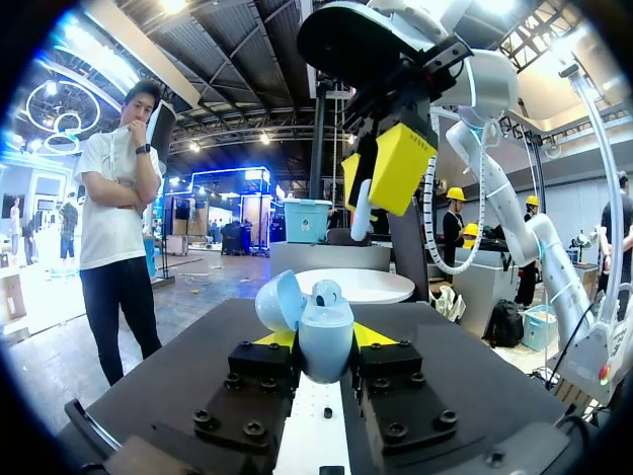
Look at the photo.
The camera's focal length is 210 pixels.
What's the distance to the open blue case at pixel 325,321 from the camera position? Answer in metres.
0.088 m

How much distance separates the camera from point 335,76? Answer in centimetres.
13.2 cm

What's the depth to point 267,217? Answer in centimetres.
621.0 cm

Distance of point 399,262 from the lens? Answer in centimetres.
128.1 cm

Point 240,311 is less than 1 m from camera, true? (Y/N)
Y

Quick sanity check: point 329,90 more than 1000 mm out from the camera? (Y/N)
Y

